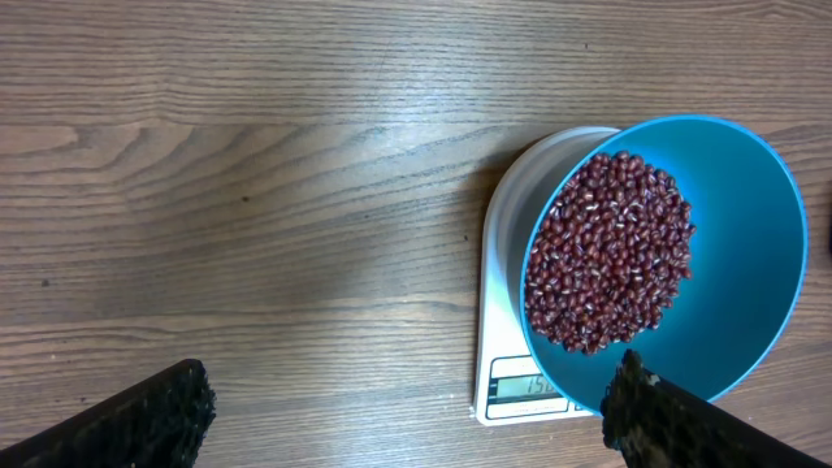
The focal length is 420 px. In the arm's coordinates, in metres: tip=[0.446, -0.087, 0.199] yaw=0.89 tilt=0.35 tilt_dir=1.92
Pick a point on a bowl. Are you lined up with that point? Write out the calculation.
Bowl: at (715, 337)
Spot straight below the gripper: (361, 238)
Gap right in the picture ≈ 0.215 m
Gap up in the picture ≈ -0.055 m
Picture right, in the arm's axes = (cos(yaw), sin(yaw)) = (cos(0.89), sin(0.89)) = (0.629, 0.777)
Picture up, in the arm's axes = (-sin(yaw), cos(yaw)) = (-0.777, 0.629)
Move = gap right × picture right + gap up × picture up = 0.215 × (0.629, 0.777) + (-0.055) × (-0.777, 0.629) = (0.178, 0.132) m
New position = tip + move = (0.446, -0.087) + (0.178, 0.132) = (0.624, 0.045) m
Distance to move = √(0.178² + 0.132²) = 0.222 m
Lined up (within 0.02 m)? 0.222 ≥ 0.02, so no
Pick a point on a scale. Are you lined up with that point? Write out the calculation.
Scale: at (515, 395)
Spot straight below the gripper: (361, 238)
Gap right in the picture ≈ 0.113 m
Gap up in the picture ≈ -0.120 m
Picture right, in the arm's axes = (cos(yaw), sin(yaw)) = (cos(0.89), sin(0.89)) = (0.629, 0.777)
Picture up, in the arm's axes = (-sin(yaw), cos(yaw)) = (-0.777, 0.629)
Move = gap right × picture right + gap up × picture up = 0.113 × (0.629, 0.777) + (-0.120) × (-0.777, 0.629) = (0.164, 0.012) m
New position = tip + move = (0.446, -0.087) + (0.164, 0.012) = (0.610, -0.075) m
Distance to move = √(0.164² + 0.012²) = 0.164 m
Lined up (within 0.02 m)? 0.164 ≥ 0.02, so no
